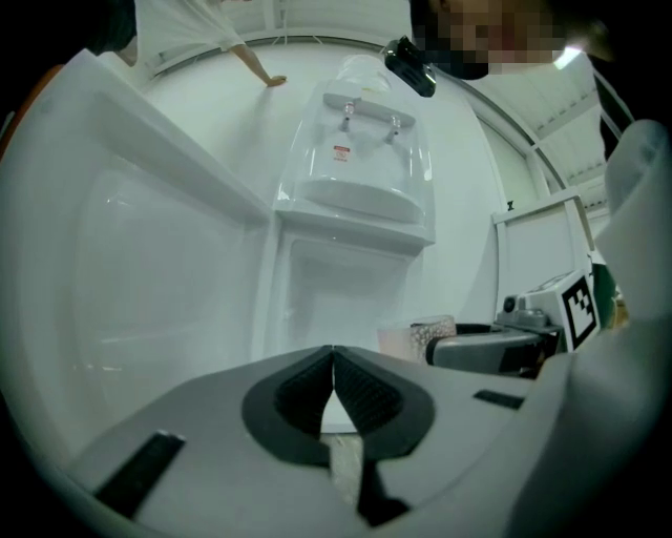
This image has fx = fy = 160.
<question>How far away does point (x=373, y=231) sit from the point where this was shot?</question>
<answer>262 millimetres</answer>
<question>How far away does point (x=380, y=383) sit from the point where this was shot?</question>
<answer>62 millimetres</answer>
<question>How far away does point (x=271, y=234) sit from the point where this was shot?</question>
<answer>235 millimetres</answer>
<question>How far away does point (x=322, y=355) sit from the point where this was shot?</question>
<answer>95 millimetres</answer>
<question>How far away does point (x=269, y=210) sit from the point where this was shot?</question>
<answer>217 millimetres</answer>
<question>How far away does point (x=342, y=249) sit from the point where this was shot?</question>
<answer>291 millimetres</answer>
